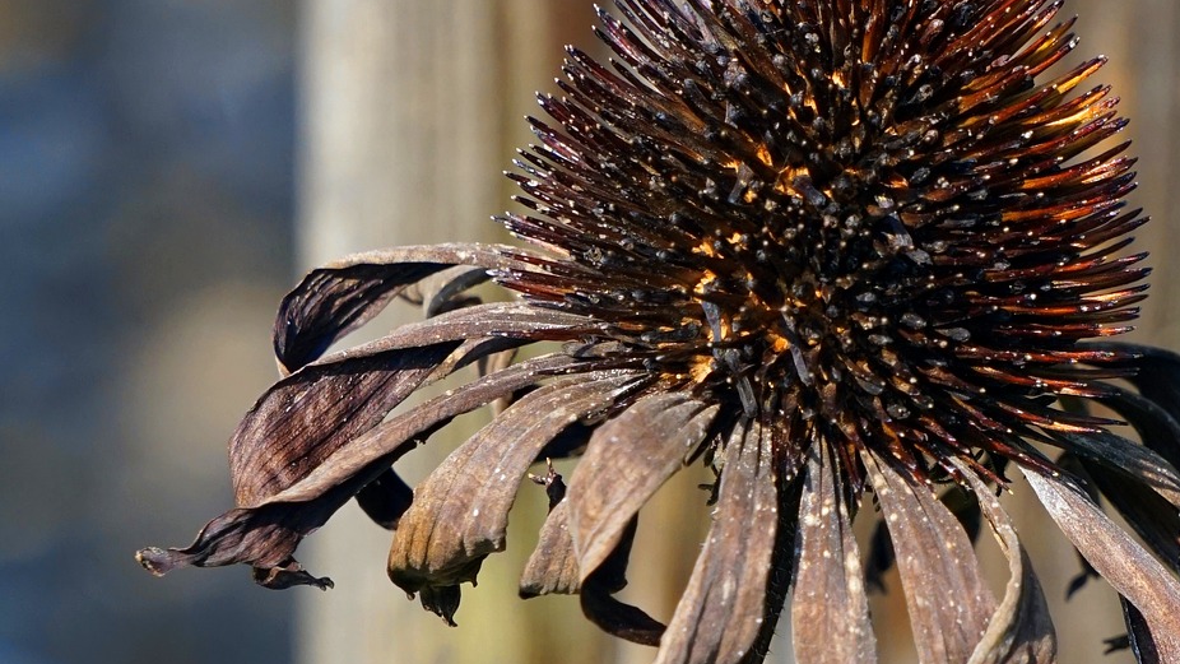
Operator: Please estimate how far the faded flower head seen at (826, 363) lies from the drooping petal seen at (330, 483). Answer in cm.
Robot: ~2.6cm
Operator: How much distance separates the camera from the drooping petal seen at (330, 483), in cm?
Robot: Close to 13.7cm.
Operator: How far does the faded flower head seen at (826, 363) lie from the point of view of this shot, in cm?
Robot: Estimated at 14.3cm.
